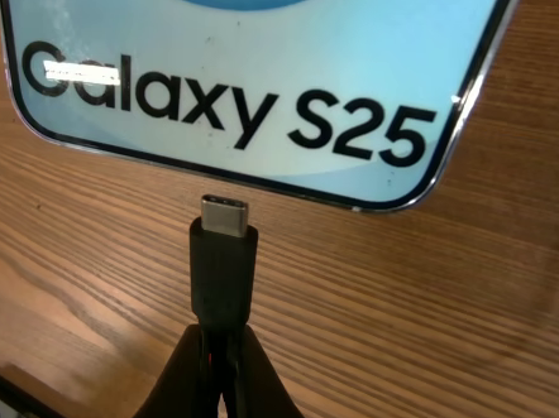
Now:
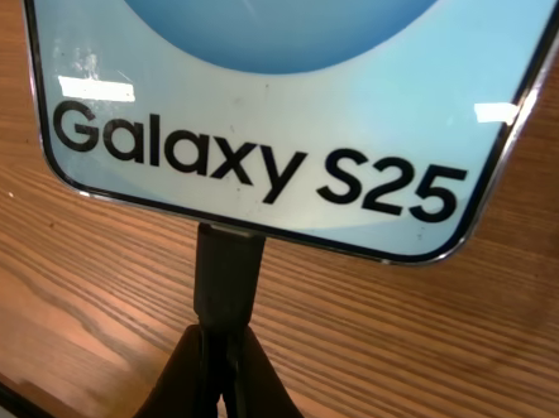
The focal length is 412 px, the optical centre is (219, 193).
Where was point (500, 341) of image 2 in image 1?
[486, 328]
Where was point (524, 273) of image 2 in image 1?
[513, 261]
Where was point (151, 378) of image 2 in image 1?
[138, 362]
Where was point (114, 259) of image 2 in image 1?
[102, 242]
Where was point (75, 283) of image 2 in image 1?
[61, 266]
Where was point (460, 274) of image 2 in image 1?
[450, 261]
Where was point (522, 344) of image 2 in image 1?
[509, 330]
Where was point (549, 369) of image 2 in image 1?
[533, 355]
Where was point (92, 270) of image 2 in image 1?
[80, 253]
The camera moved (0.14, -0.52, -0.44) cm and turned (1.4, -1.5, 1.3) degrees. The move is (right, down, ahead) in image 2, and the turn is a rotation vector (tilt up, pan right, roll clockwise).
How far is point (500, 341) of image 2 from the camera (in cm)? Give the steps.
Match in image 1: (486, 328)
Lens distortion: small
With the camera's turn undone = (486, 328) rotated by (-1.4, 1.5, -1.3) degrees = (507, 335)
Parallax in x = 507 - 500 = 7 px, too small to triangulate
Depth ~ 24.2 cm
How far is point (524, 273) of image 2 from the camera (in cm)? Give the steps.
Match in image 1: (513, 261)
Lens distortion: small
With the camera's turn undone = (513, 261) rotated by (-1.4, 1.5, -1.3) degrees = (533, 266)
Parallax in x = 533 - 524 = 9 px, too small to triangulate
Depth ~ 23.8 cm
